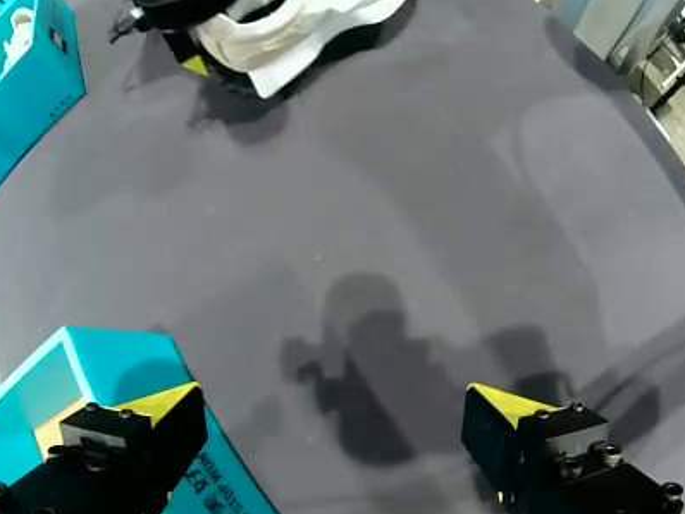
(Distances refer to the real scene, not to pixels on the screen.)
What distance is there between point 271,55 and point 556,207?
12.50 inches

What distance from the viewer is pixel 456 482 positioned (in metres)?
0.28

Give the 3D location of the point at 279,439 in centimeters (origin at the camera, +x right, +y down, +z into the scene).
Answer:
(-5.7, 16.8, 30.1)

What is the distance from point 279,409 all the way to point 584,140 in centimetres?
43.1

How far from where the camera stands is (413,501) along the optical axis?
27.8 cm

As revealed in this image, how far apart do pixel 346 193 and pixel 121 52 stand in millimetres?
452

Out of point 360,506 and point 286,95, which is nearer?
point 360,506

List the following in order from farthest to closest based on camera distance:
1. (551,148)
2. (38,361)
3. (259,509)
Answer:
(551,148), (259,509), (38,361)

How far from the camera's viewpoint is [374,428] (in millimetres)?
297

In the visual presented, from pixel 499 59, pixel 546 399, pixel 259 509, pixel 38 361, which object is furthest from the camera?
pixel 499 59

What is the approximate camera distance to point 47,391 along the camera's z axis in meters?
0.24

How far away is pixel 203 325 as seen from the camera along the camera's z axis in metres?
0.33

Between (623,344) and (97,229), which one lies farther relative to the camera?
(97,229)

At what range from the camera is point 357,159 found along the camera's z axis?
351mm

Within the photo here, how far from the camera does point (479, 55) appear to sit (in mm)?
366

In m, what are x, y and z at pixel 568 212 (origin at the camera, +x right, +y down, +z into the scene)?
(0.232, -0.045, 0.320)

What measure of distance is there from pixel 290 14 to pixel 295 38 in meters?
0.03

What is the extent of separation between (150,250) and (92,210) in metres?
0.12

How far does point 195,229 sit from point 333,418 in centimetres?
22.9

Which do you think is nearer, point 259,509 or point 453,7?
point 259,509

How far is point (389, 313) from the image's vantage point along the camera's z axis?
0.32 metres

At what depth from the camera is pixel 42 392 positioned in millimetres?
234

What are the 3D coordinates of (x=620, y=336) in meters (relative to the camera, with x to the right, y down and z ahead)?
(0.287, 0.082, 0.288)
